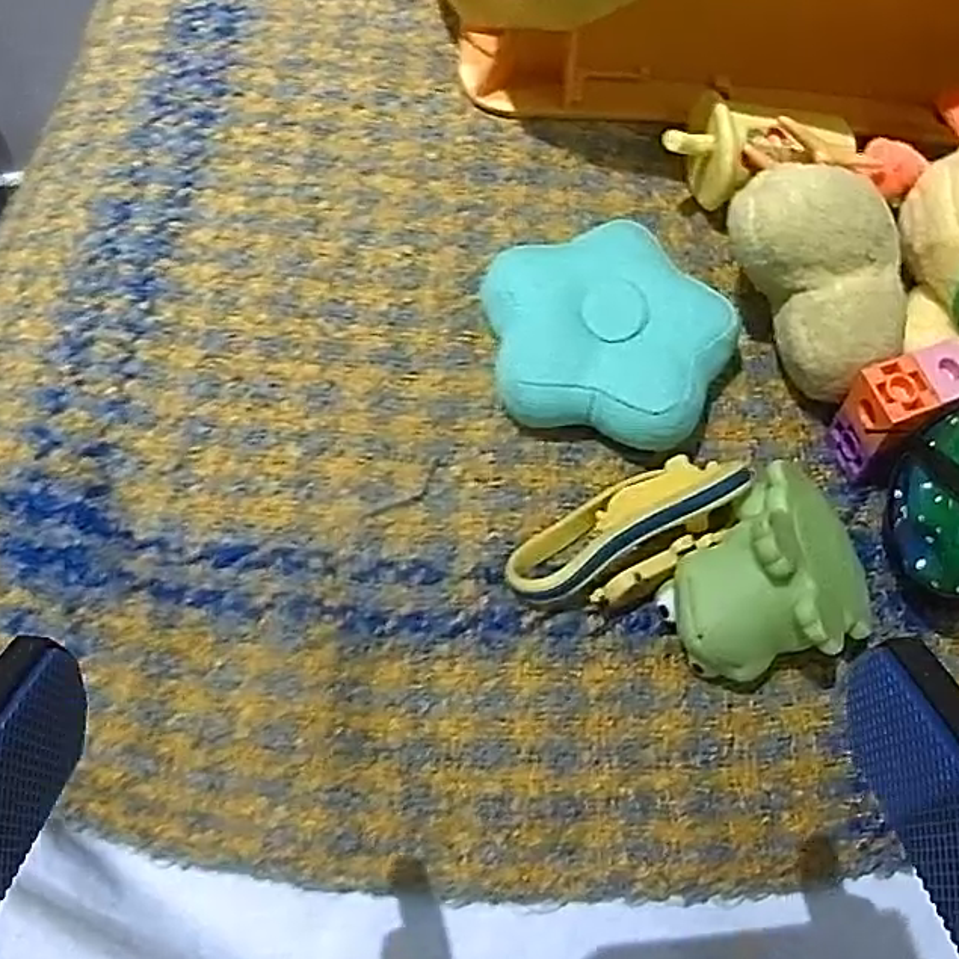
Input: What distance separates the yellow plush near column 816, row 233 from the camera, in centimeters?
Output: 27.9 centimeters
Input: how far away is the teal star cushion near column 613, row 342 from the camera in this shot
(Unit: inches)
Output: 11.3 inches
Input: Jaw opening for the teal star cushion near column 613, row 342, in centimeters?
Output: 8.1 centimeters
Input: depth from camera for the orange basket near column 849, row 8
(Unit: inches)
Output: 11.3 inches
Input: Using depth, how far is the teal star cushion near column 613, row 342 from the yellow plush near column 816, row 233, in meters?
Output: 0.075 meters
